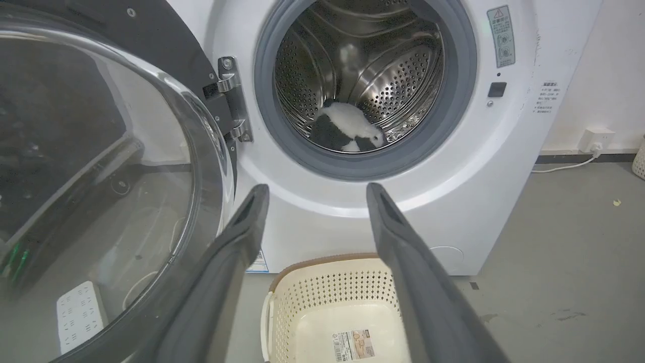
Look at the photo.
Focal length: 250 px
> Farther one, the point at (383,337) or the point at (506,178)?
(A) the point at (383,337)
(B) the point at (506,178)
(A)
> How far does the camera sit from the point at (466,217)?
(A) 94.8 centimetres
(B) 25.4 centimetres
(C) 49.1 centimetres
(C)
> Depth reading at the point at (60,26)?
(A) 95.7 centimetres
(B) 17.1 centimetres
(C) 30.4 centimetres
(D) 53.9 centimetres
(B)
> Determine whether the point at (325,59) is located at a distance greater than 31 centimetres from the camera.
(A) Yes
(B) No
(A)
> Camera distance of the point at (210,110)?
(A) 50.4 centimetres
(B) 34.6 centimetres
(B)
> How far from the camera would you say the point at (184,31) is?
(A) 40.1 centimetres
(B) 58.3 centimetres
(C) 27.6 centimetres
(C)
